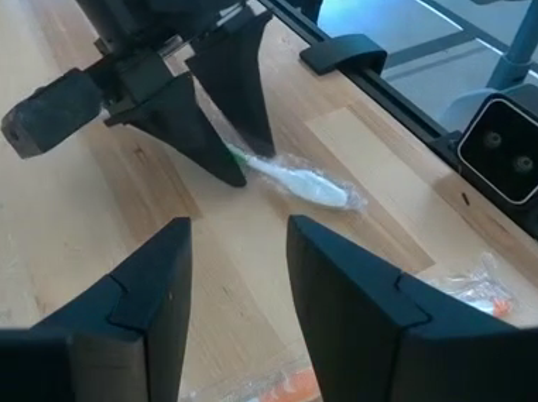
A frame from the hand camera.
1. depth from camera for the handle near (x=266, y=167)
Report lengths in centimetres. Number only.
26.0
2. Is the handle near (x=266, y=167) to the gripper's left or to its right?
right
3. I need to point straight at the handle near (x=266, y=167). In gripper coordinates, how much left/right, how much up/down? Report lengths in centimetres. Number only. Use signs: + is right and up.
[2.6, -4.0]
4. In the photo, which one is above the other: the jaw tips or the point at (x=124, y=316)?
the jaw tips
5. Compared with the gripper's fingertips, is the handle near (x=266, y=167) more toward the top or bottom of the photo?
top
